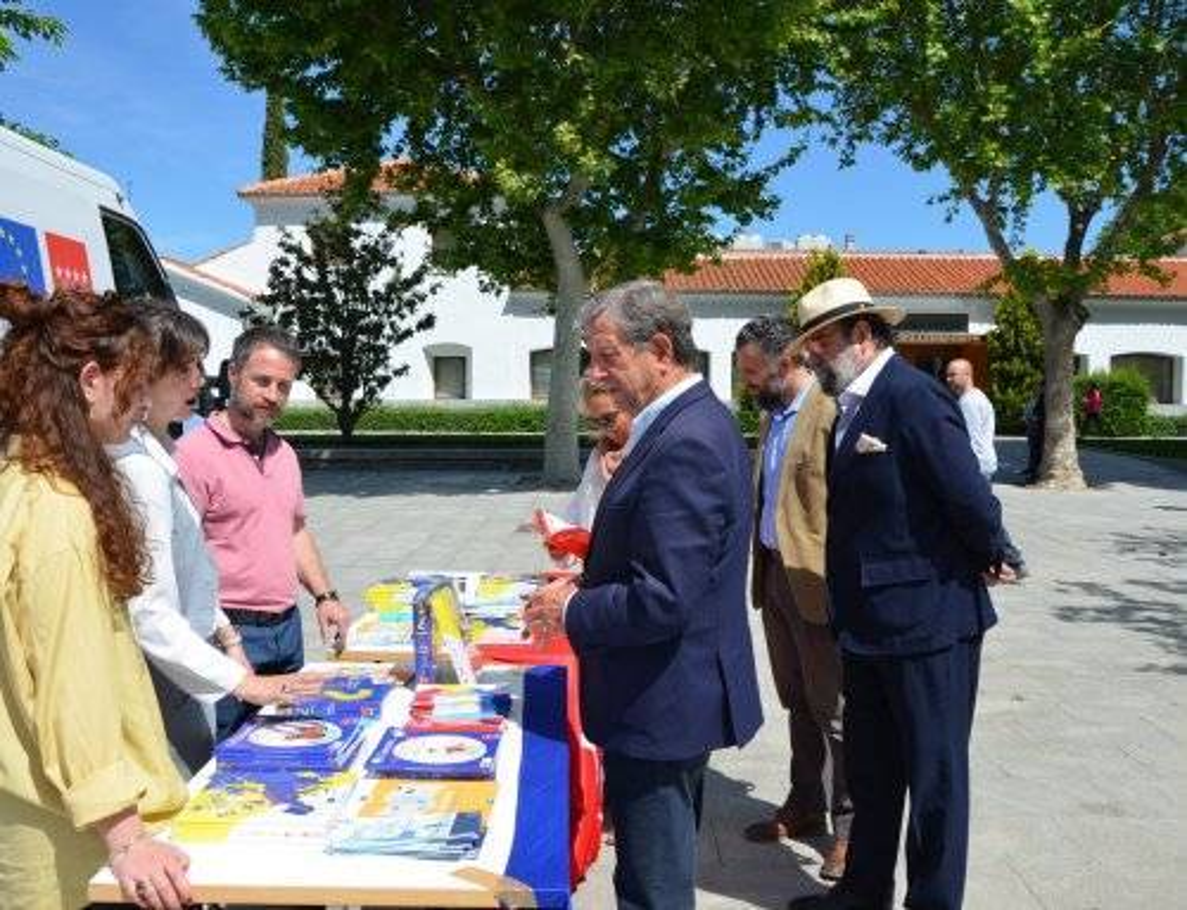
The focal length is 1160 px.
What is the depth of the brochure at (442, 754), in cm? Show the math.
Edge pixels: (372, 752), (497, 757)
Actual span ≈ 28.2 cm
Apparent span = √((497 − 372)² + (757 − 752)²) = 125 px
Distance = focal length × actual span ÷ apparent span = 1160 × 28.2 ÷ 125 = 261.7 cm
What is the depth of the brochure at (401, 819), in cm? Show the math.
Edge pixels: (334, 825), (486, 829)
Actual span ≈ 29.9 cm
Apparent span = √((486 − 334)² + (829 − 825)²) = 152 px
Distance = focal length × actual span ÷ apparent span = 1160 × 29.9 ÷ 152 = 228.2 cm
